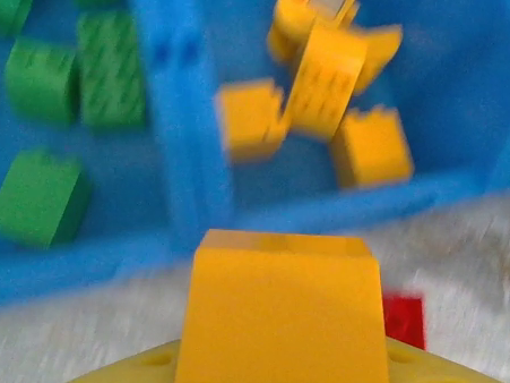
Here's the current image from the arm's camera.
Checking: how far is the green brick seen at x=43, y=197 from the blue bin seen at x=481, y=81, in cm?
Roughly 21.6cm
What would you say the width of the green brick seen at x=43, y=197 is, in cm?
Roughly 4.1cm
